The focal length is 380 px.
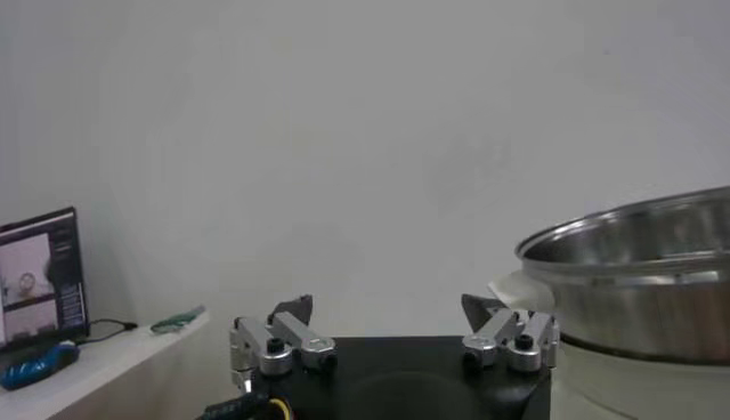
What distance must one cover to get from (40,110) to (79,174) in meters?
0.163

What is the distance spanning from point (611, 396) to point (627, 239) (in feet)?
0.812

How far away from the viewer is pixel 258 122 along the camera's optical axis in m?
0.743

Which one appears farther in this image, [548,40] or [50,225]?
[50,225]

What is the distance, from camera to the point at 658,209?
1.530 feet

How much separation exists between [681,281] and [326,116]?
60.7cm

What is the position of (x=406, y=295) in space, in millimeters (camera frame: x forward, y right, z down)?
(719, 73, 156)

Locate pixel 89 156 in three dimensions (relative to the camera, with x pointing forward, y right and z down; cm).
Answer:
(78.5, -59.1, -12.0)

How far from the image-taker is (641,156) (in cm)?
66.1

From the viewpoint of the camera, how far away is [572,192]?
26.68 inches

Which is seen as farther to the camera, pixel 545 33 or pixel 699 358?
pixel 545 33

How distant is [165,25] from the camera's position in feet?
2.495

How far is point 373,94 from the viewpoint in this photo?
715 millimetres

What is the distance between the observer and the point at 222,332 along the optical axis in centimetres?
76.0

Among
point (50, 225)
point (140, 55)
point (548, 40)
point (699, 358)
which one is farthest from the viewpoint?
point (140, 55)

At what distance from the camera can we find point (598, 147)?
0.669 metres

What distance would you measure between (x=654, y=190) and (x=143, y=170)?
3.228 ft

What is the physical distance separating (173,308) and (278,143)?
15.94 inches

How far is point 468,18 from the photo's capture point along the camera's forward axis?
0.691m

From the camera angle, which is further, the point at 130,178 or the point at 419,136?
the point at 130,178

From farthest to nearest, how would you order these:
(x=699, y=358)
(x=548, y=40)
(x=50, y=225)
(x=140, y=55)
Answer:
(x=140, y=55), (x=50, y=225), (x=548, y=40), (x=699, y=358)

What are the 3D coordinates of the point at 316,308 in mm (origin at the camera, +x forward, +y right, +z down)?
(738, -103, 187)

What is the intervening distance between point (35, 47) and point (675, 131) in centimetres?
127.5
